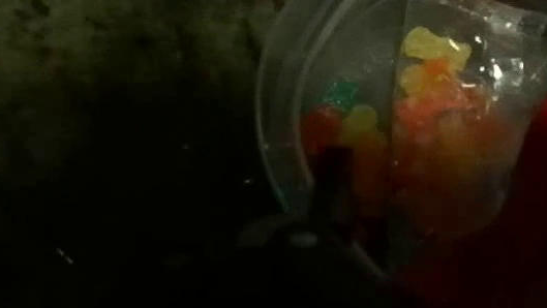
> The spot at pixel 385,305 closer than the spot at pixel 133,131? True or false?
true
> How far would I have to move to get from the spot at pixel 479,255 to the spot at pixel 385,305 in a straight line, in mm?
108
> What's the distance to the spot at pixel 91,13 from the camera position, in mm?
298
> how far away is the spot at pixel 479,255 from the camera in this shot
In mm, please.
197
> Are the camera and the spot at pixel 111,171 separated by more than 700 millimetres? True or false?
false
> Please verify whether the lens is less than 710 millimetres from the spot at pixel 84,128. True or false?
true
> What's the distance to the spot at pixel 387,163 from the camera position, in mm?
307
